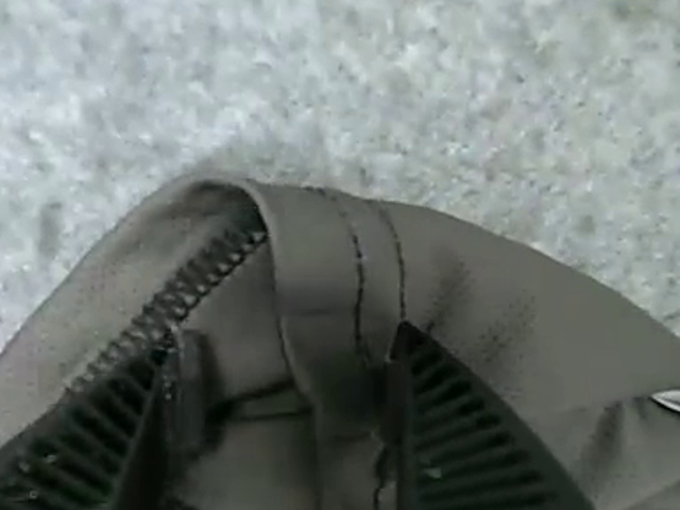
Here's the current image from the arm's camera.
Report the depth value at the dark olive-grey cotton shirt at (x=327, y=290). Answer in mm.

Looks like 122mm.

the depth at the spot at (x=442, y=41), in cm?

The depth is 12.2cm.

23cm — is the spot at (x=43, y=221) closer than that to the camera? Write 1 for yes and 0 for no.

1

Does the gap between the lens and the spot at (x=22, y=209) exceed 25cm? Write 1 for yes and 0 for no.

0

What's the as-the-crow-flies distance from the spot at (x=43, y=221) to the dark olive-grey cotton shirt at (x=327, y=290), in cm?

Around 4.4cm, point to point.

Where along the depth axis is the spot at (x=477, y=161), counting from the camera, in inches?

Roughly 5.1in.

